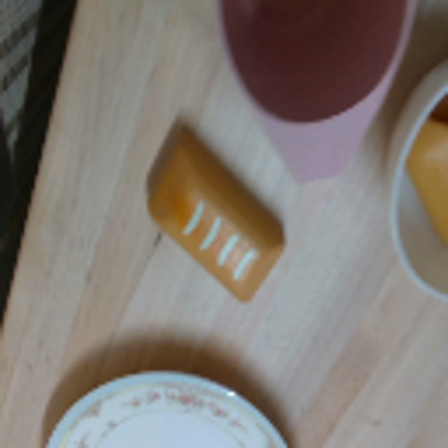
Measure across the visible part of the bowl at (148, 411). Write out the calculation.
Real size ~ 15.7 cm
Opposite edges: (71, 411), (257, 411)
Apparent size = 257 - 71 = 186 px
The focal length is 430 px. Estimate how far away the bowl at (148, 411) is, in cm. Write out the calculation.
Distance from the camera = focal length * real size / apparent size = 430 * 15.7 / 186 = 36.3 cm
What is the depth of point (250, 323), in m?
0.36
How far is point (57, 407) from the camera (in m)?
0.40
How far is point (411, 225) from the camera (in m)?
0.29
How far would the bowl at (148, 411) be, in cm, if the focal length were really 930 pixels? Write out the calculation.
Distance from the camera = focal length * real size / apparent size = 930 * 15.7 / 186 = 78.5 cm
